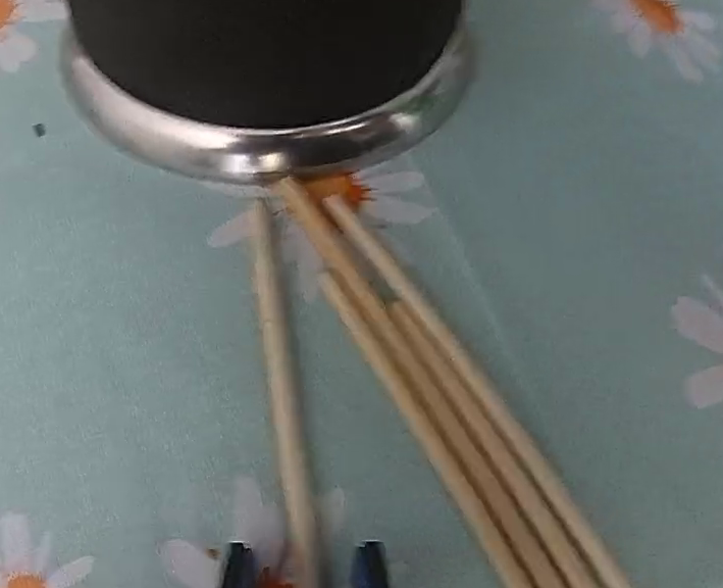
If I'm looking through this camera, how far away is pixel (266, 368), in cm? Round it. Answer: 14
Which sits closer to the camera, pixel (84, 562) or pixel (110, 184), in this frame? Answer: pixel (84, 562)
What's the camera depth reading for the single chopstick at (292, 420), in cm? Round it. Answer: 13
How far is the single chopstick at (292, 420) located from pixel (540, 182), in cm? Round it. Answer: 9
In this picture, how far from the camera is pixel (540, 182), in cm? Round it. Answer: 17
